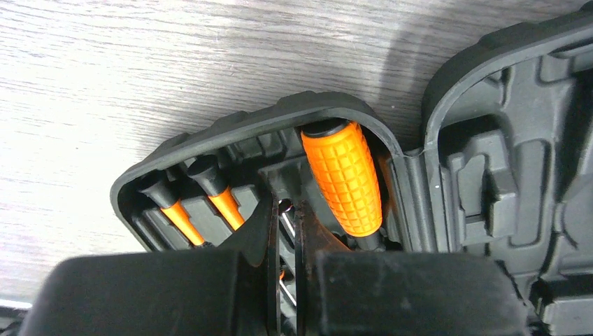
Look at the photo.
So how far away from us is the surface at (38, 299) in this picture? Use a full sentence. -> The camera sees the surface at (38, 299) at a depth of 3.2 cm.
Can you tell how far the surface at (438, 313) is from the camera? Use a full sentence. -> The surface at (438, 313) has a depth from the camera of 3.1 cm.
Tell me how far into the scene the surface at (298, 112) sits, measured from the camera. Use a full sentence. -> From the lens, the surface at (298, 112) is about 11.1 cm away.
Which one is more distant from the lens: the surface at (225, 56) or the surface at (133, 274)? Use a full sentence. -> Depth comparison of the surface at (225, 56) and the surface at (133, 274): the farther is the surface at (225, 56).
